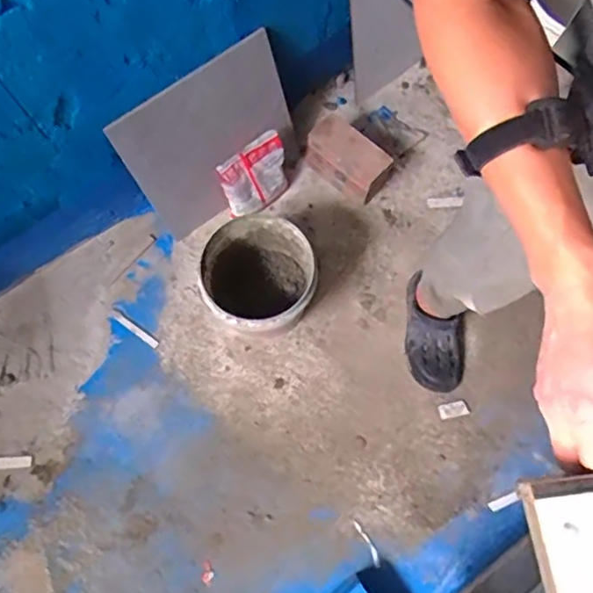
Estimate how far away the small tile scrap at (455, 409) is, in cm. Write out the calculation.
Endpoints: (438, 413), (468, 406)
Actual size ≈ 6.6 cm
Size in the image = sqrt((468 - 438)^2 + (413 - 406)^2) = 31 px
Focal length ≈ 570 px
Depth = focal length * actual size / size in the image = 570 * 6.6 / 31 = 121.4 cm
